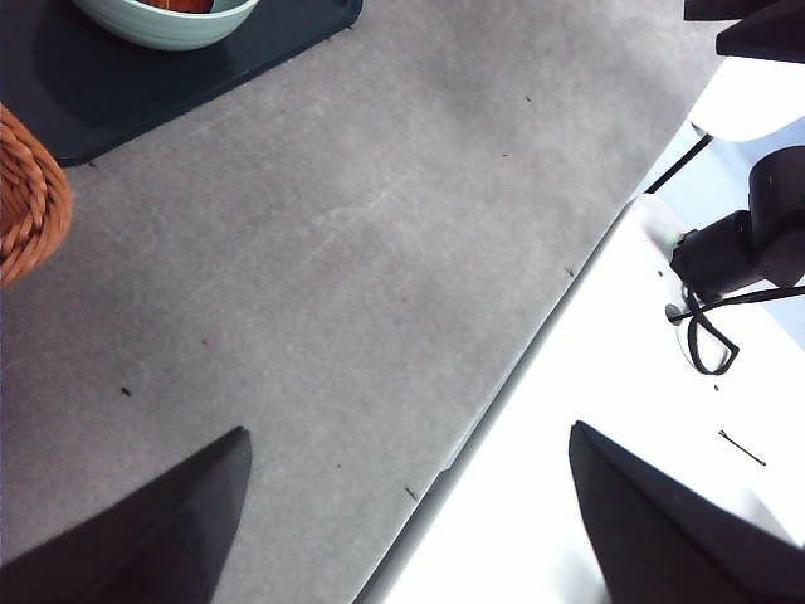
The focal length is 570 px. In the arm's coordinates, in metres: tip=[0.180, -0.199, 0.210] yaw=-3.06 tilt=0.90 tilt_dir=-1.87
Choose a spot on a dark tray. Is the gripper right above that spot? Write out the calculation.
Dark tray: pixel (88, 91)
Where the gripper would land: (252, 521)
Offset right in the image ≈ -0.114 m
Offset up in the image ≈ 0.211 m
Image right, in the arm's axes = (cos(yaw), sin(yaw)) = (cos(-3.06), sin(-3.06)) = (-0.997, -0.082)
Image up, in the arm's axes = (-sin(yaw), cos(yaw)) = (0.082, -0.997)
Move = offset right · image right + offset up · image up = -0.114 · (-0.997, -0.082) + 0.211 · (0.082, -0.997) = (0.131, -0.201) m
Goal = tip + move = (0.180, -0.199) + (0.131, -0.201) = (0.311, -0.400) m
Distance to move = √(0.131² + (-0.201)²) = 0.240 m
Lined up (within 0.02 m)? 0.240 ≥ 0.02, so no
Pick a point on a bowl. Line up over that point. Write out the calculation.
Bowl: pixel (149, 25)
Where the gripper would land: (252, 521)
Offset right in the image ≈ -0.089 m
Offset up in the image ≈ 0.226 m
Image right, in the arm's axes = (cos(yaw), sin(yaw)) = (cos(-3.06), sin(-3.06)) = (-0.997, -0.082)
Image up, in the arm's axes = (-sin(yaw), cos(yaw)) = (0.082, -0.997)
Move = offset right · image right + offset up · image up = -0.089 · (-0.997, -0.082) + 0.226 · (0.082, -0.997) = (0.107, -0.218) m
Goal = tip + move = (0.180, -0.199) + (0.107, -0.218) = (0.287, -0.417) m
Distance to move = √(0.107² + (-0.218)²) = 0.243 m
Already lined up (within 0.02 m)? 0.243 ≥ 0.02, so no
